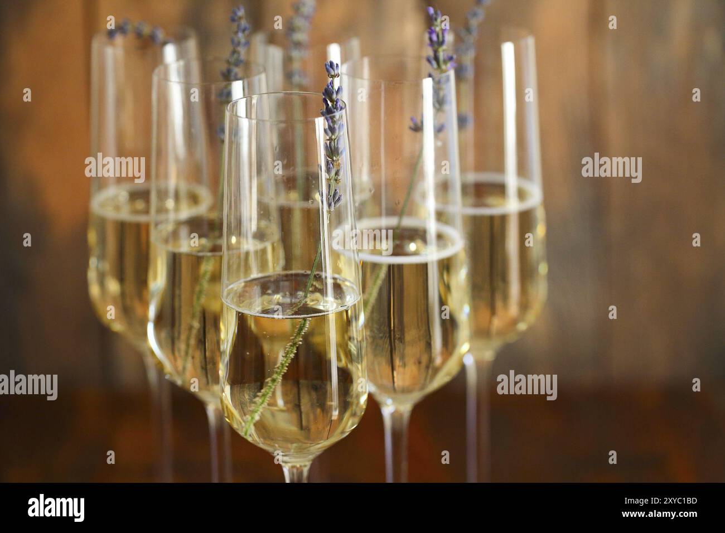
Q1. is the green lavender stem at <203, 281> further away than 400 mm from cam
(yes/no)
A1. Yes.

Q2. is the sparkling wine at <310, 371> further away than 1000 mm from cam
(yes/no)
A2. No.

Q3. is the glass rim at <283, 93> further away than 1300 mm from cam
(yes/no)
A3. No.

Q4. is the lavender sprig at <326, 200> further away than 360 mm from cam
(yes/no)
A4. Yes.

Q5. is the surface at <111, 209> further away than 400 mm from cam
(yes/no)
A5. Yes.

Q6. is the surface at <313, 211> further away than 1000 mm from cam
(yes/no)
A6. No.

